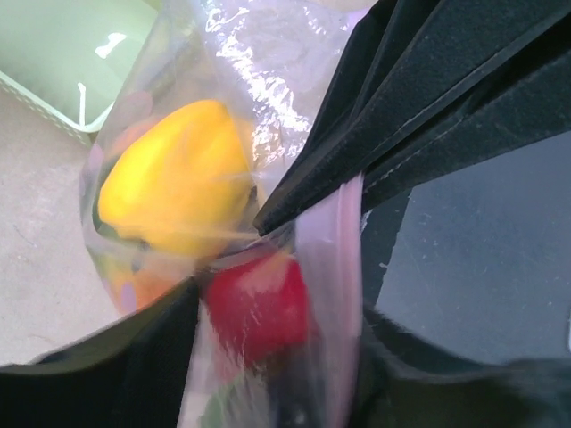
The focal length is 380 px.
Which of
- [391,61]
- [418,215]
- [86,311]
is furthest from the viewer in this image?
[418,215]

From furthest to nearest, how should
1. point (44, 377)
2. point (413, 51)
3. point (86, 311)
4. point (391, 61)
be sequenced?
point (86, 311) > point (391, 61) > point (413, 51) > point (44, 377)

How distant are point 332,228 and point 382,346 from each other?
0.027 meters

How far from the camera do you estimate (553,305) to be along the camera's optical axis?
563 millimetres

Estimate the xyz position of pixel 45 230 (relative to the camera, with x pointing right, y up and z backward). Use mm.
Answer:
(-244, -17, -385)

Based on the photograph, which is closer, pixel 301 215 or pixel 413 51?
pixel 413 51

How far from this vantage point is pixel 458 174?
559 mm

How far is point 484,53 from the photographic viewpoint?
70 mm

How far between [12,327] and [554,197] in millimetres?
750

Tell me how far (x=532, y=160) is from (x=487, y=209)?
5.42 inches

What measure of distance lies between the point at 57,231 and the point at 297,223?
1.236 feet

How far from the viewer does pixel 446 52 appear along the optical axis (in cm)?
7.1

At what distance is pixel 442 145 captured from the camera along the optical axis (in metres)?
0.080

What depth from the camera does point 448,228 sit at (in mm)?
532

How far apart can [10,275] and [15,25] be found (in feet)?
0.899

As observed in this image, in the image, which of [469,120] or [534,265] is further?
[534,265]

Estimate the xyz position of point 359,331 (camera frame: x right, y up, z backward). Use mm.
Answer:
(17, -27, -89)

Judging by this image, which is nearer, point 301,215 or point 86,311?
point 301,215

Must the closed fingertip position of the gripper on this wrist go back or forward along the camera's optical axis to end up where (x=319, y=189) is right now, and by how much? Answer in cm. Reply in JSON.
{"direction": "back", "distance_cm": 5.6}

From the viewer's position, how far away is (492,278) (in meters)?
0.538

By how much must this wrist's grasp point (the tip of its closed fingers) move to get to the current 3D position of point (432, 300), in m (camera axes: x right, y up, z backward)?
(0.201, -0.088, -0.352)

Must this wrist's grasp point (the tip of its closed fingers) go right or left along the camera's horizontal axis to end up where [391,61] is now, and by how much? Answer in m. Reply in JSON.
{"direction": "right", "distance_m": 0.034}

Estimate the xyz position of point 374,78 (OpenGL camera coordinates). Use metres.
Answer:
(0.021, 0.033, -0.093)

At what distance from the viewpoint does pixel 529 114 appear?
0.073 m

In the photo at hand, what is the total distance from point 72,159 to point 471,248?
0.519m

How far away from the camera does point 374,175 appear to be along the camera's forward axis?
0.087m

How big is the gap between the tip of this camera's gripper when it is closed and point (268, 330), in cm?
4.7
